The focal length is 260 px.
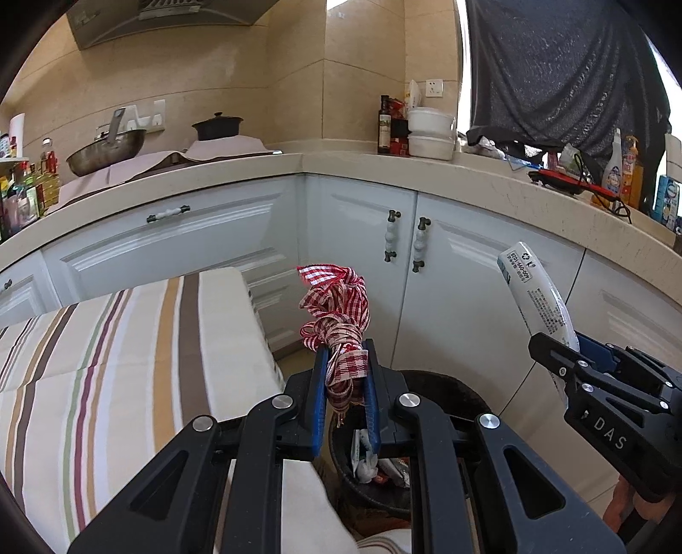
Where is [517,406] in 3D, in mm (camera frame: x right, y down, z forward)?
(374, 260, 432)

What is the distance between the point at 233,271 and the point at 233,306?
0.112m

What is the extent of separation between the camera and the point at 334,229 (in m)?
0.728

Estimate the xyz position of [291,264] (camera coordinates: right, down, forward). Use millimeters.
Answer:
(-179, -73, 861)

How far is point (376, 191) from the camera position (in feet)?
1.842

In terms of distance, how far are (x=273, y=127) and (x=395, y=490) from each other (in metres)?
1.329

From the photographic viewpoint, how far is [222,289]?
14.40 inches

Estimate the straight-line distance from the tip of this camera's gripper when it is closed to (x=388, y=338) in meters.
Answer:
0.594

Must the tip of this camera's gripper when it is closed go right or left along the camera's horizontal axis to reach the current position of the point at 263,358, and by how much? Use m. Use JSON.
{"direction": "left", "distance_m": 0.083}

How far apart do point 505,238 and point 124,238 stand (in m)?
0.816

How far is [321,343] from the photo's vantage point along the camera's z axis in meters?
0.116

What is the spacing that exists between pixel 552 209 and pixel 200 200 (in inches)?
28.98

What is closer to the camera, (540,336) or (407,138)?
(540,336)

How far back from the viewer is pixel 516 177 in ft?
2.285

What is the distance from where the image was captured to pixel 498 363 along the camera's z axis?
1.490ft

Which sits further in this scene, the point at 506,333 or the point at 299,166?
the point at 299,166

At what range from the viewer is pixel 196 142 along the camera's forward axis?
2.225ft

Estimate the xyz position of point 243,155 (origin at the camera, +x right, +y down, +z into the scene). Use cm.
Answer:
(-27.6, -35.8, 61.3)

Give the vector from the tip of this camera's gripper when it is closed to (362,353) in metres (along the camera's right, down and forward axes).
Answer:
(0.007, -0.008, -0.027)

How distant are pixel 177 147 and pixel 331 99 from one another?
2.253 feet

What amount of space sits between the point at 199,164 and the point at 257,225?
0.825 ft

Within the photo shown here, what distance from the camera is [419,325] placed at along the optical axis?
60.0cm

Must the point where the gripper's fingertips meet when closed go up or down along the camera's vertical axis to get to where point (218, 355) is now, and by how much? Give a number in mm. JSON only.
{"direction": "down", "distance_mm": 39}

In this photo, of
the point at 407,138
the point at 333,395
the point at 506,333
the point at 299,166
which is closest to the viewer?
the point at 333,395

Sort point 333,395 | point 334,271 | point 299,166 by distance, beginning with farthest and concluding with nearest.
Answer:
point 299,166, point 334,271, point 333,395

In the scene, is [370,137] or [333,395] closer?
[333,395]

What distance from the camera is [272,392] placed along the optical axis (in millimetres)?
213
